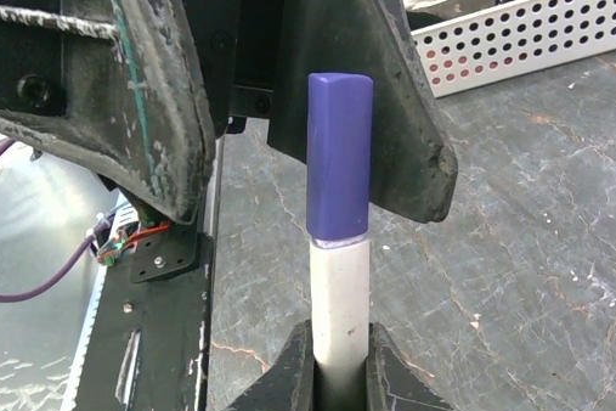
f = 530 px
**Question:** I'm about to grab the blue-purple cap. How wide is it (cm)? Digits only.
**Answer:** 1.2

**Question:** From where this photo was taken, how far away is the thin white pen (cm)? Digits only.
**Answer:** 10.6

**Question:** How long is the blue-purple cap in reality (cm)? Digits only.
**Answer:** 3.1

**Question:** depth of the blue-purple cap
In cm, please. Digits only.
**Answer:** 9.7

